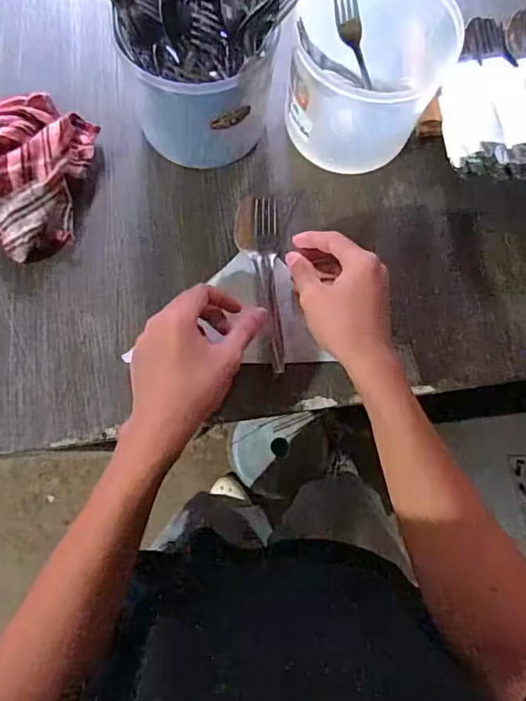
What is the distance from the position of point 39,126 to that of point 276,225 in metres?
0.258

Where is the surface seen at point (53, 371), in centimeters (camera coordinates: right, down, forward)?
(-19.3, 1.6, 47.8)

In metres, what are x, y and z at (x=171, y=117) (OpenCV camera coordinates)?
(-0.091, -0.232, 0.484)

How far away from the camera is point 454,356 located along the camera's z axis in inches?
19.99

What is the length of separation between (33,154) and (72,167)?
3.7 centimetres

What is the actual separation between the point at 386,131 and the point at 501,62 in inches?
5.56

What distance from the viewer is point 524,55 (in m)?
0.505

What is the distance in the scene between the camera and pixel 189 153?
0.503 metres

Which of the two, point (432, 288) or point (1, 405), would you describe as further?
point (432, 288)

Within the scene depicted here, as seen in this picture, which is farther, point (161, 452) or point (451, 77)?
point (451, 77)

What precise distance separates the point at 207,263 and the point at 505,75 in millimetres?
355

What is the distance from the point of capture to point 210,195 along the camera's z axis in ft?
1.676

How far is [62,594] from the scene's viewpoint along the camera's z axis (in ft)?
1.202

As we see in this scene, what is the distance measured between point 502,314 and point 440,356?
0.078 m

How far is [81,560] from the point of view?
37.0 centimetres

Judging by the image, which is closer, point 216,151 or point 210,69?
point 210,69

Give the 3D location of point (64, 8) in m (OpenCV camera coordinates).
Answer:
(-0.230, -0.396, 0.548)

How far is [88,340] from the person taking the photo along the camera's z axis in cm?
48.4

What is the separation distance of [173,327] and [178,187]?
18.6cm

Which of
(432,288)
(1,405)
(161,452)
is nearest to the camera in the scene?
(161,452)

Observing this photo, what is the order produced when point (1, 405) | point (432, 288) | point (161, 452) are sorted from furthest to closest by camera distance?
point (432, 288)
point (1, 405)
point (161, 452)

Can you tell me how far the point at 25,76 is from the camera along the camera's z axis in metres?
0.531

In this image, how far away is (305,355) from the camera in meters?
0.491
